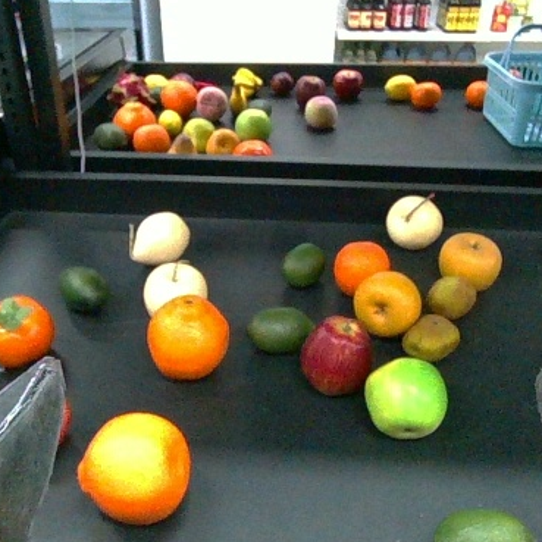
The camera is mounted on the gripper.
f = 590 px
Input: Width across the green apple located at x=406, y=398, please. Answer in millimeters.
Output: 85
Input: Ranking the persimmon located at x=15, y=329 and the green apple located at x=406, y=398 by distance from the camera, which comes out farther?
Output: persimmon
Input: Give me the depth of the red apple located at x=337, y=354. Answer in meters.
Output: 0.645
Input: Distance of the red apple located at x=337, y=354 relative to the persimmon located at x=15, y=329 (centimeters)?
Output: 37.2
